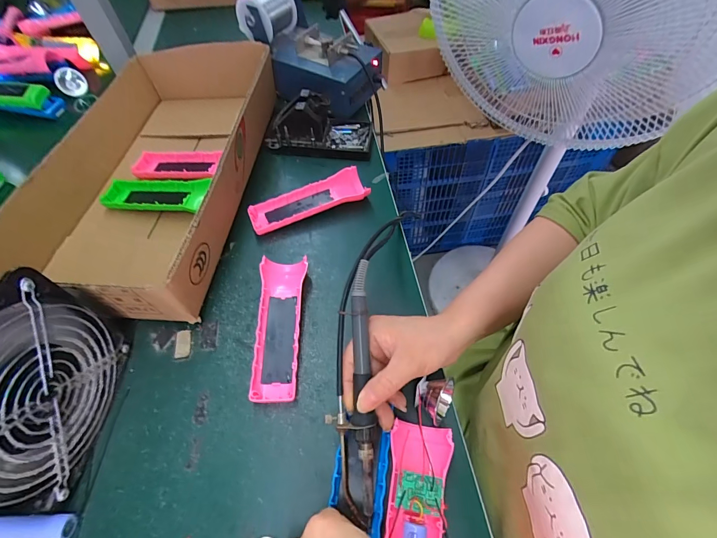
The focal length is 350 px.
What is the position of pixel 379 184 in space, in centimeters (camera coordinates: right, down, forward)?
(3.0, -12.0, 49.3)

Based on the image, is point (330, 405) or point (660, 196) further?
point (330, 405)

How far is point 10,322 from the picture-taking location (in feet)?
0.766

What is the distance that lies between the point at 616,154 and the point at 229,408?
0.599 meters

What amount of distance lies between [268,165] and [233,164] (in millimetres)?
97

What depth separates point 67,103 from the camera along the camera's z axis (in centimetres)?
62.5

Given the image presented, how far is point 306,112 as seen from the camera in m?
0.480

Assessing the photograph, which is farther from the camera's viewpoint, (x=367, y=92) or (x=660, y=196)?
(x=367, y=92)

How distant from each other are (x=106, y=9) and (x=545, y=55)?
675mm

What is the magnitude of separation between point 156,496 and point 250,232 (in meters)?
0.280

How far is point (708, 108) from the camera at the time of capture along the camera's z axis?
224 millimetres

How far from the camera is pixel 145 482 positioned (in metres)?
0.295

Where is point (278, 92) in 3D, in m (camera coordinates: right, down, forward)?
(-0.137, -0.301, 0.588)

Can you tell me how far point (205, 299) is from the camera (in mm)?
389

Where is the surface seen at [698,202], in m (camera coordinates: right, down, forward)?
(0.178, -0.035, 0.181)

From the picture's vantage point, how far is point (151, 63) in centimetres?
54.9

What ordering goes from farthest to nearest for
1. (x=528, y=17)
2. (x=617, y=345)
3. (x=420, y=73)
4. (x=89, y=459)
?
(x=420, y=73) → (x=528, y=17) → (x=89, y=459) → (x=617, y=345)

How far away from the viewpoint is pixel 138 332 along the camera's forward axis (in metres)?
0.368

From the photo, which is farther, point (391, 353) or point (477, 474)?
point (477, 474)

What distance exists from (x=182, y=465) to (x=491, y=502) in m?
0.267

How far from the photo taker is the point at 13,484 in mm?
234

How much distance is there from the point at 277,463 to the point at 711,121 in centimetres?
40.3

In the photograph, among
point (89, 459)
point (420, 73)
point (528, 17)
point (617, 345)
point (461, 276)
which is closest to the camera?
point (617, 345)
